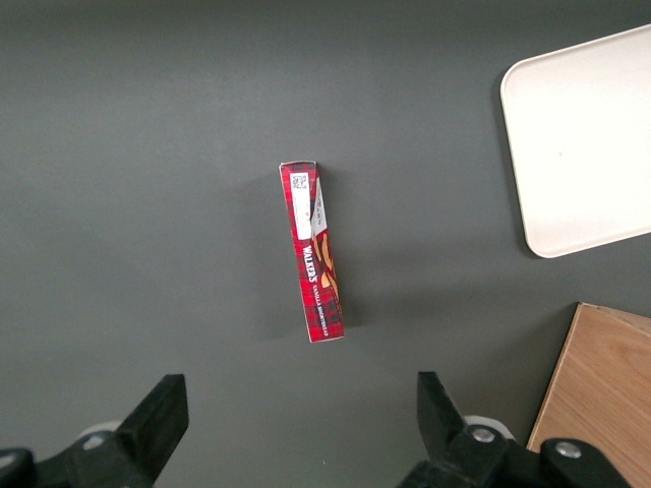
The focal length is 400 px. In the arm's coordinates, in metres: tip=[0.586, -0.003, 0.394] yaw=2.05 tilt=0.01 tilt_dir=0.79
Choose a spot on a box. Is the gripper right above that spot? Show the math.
Box: pixel (311, 250)
Where the gripper would land: (315, 251)
Offset right in the image ≈ -0.004 m
Offset up in the image ≈ 0.002 m
Image right, in the arm's axes = (cos(yaw), sin(yaw)) = (cos(2.05), sin(2.05)) = (-0.461, 0.887)
Image up, in the arm's axes = (-sin(yaw), cos(yaw)) = (-0.887, -0.461)
Move = offset right × image right + offset up × image up = -0.004 × (-0.461, 0.887) + 0.002 × (-0.887, -0.461) = (0.000, -0.004) m
Target = tip + move = (0.586, -0.003) + (0.000, -0.004) = (0.586, -0.007) m
Distance to move = √(0.000² + (-0.004)²) = 0.004 m
Lined up (within 0.02 m)? 0.004 < 0.02, so yes
